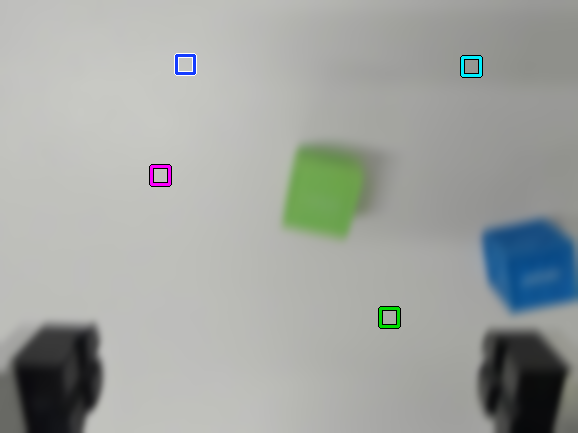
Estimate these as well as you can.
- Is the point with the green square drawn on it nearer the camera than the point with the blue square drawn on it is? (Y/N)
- N.
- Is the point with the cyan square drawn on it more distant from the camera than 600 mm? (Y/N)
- N.
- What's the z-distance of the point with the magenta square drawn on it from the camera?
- 427 mm.
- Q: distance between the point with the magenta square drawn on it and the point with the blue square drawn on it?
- 99 mm.
